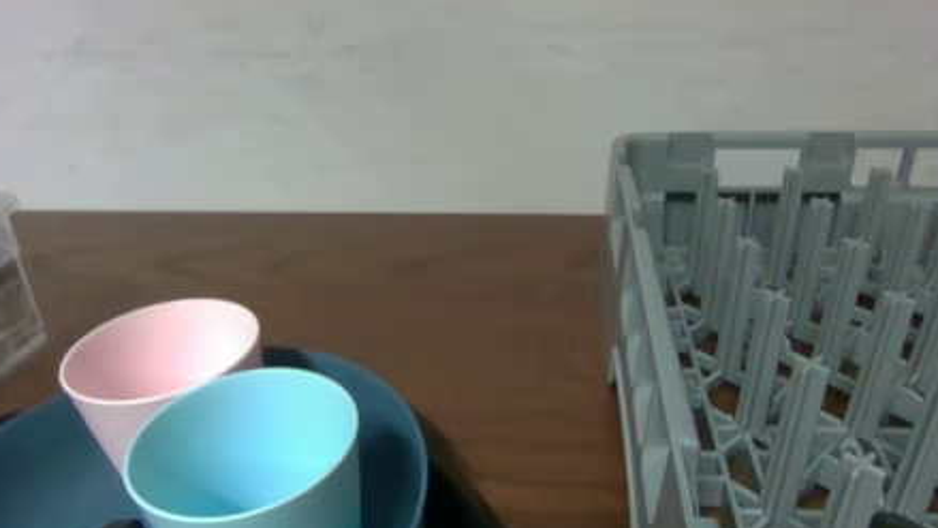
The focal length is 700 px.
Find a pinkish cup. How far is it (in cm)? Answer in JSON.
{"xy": [167, 347], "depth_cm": 30.8}
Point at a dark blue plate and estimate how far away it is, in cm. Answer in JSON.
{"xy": [26, 494], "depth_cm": 29.5}
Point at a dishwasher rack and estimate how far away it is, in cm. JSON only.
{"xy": [932, 313], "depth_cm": 34.9}
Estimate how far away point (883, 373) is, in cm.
31.4
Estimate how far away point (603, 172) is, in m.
0.578
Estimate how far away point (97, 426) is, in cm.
26.3
